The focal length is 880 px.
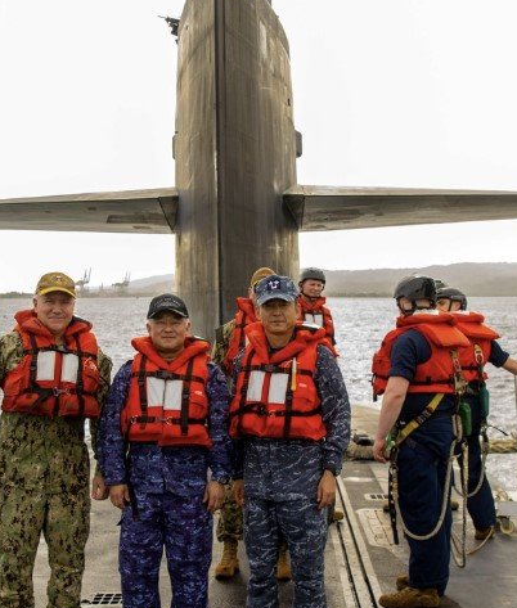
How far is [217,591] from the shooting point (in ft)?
19.5

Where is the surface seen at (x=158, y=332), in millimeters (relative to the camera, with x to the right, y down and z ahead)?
(-527, 149, 4646)

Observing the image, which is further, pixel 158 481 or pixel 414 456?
pixel 414 456

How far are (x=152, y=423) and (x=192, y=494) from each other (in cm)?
43

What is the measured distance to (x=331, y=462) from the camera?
15.4 feet

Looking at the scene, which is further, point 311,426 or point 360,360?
point 360,360

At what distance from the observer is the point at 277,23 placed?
12.5m

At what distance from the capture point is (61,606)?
4.62 meters

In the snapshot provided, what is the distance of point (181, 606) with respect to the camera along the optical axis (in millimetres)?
4585

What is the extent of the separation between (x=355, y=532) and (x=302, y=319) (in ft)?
6.04

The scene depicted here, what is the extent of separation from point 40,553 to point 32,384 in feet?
8.93

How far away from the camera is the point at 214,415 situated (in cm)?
466

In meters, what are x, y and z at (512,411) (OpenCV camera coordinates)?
(8.05, 3.42, 28.60)

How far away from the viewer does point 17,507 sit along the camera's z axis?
15.0 feet

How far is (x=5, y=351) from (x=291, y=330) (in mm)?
1533

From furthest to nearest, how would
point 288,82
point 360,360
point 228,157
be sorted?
1. point 360,360
2. point 288,82
3. point 228,157

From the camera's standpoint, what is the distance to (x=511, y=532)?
293 inches

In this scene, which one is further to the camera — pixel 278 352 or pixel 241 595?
pixel 241 595

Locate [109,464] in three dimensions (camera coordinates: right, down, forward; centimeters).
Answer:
(-78, 84, 462)

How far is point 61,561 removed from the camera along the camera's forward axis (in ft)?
15.3

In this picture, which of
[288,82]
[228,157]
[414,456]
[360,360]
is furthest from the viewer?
[360,360]

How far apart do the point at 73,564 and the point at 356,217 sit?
8596mm

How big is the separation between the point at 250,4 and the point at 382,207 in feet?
10.2
